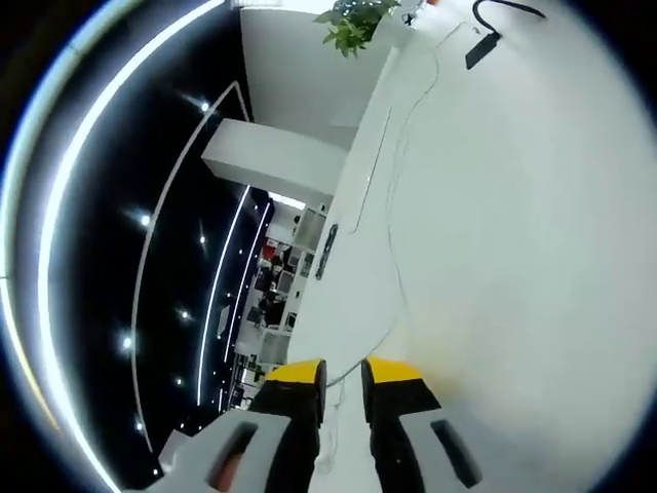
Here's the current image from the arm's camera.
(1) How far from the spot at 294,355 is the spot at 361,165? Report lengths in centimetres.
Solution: 57.8 centimetres
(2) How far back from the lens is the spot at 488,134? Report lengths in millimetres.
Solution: 93 millimetres
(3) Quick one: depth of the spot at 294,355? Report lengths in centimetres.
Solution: 62.4 centimetres
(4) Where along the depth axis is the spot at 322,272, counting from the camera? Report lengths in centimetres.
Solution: 54.3 centimetres
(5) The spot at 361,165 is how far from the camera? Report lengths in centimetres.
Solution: 48.5 centimetres
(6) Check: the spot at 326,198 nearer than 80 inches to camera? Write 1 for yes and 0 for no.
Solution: 0
